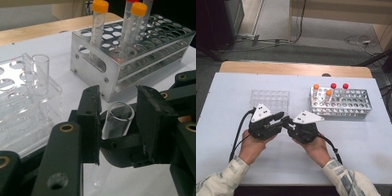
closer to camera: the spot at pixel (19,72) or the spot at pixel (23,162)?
The spot at pixel (23,162).
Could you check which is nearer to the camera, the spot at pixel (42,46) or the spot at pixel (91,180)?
The spot at pixel (91,180).
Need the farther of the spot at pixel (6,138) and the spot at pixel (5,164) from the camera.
The spot at pixel (6,138).
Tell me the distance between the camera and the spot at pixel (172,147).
~72 millimeters.
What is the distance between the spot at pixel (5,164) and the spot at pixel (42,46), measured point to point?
~346 millimeters.
